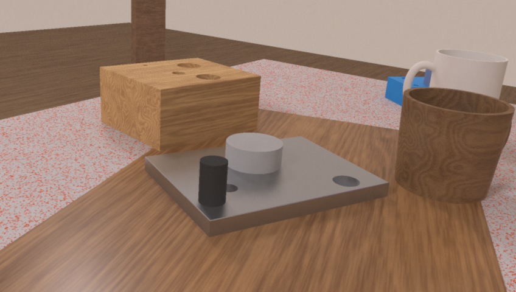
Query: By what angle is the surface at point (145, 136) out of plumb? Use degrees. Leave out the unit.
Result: 0
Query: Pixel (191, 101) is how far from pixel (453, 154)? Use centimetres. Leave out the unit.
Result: 26.4
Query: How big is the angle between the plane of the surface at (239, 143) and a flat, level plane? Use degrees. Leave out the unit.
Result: 0
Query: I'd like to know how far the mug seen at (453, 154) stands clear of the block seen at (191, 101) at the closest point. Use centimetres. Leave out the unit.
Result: 17.8
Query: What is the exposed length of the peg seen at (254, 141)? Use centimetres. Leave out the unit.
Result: 2.1
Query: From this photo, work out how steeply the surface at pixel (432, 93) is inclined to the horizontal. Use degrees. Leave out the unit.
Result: 88
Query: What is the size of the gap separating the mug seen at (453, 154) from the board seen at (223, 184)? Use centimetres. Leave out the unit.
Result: 2.8
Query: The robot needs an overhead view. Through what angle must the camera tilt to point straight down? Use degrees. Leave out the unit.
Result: 70
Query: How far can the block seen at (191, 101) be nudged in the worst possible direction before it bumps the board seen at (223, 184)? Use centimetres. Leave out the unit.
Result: 4.1
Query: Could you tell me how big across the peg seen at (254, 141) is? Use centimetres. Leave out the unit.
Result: 5.3
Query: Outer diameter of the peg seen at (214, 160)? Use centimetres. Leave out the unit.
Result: 2.2
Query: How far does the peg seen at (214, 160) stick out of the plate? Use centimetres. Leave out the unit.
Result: 3.4
